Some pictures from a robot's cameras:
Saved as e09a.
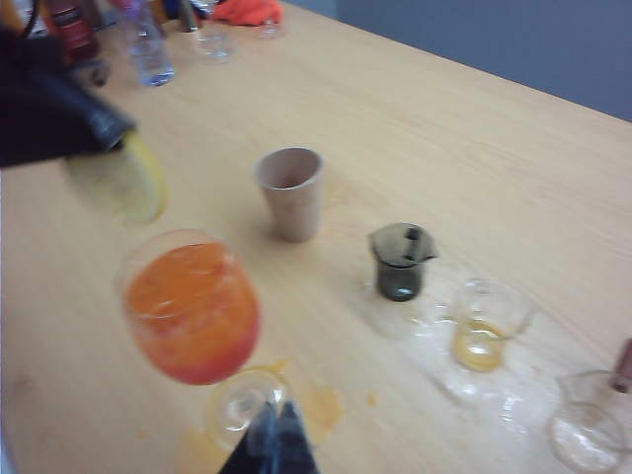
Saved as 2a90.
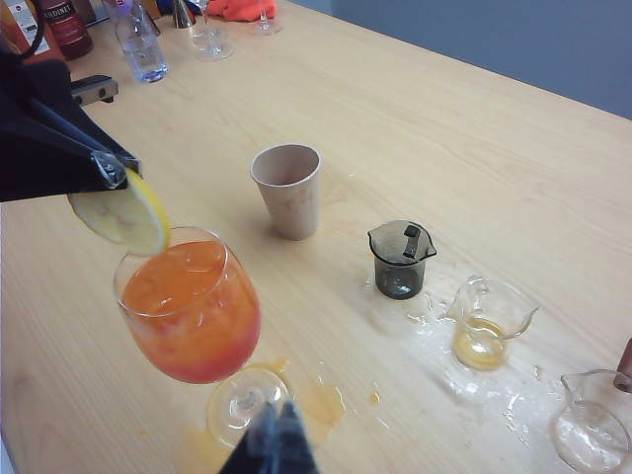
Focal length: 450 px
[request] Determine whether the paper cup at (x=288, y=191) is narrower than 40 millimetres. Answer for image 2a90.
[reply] no
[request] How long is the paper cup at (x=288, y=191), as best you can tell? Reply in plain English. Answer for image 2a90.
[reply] Measured end to end, the paper cup at (x=288, y=191) is approximately 107 millimetres.
